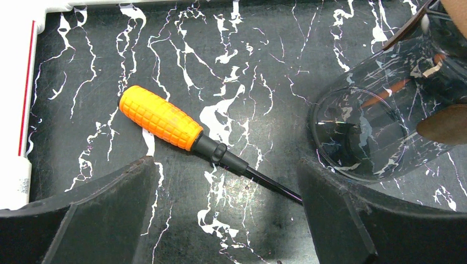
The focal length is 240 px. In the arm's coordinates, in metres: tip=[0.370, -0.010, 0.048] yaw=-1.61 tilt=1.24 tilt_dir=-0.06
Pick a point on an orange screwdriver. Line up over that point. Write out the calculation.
Orange screwdriver: pixel (151, 112)
Spot straight below the gripper: (223, 173)
Gap right in the image ~ -0.052 m
Gap up in the image ~ 0.038 m
Image right, in the arm's axes = (cos(yaw), sin(yaw)) = (cos(-1.61), sin(-1.61)) = (-0.039, -0.999)
Image up, in the arm's axes = (-sin(yaw), cos(yaw)) = (0.999, -0.039)
Move = gap right * image right + gap up * image up = -0.052 * (-0.039, -0.999) + 0.038 * (0.999, -0.039) = (0.040, 0.050) m
New position = tip + move = (0.370, -0.010) + (0.040, 0.050) = (0.410, 0.040) m
Length of the move = sqrt(0.040**2 + 0.050**2) = 0.064 m
Already lined up (within 0.02 m)? 0.064 >= 0.02, so no
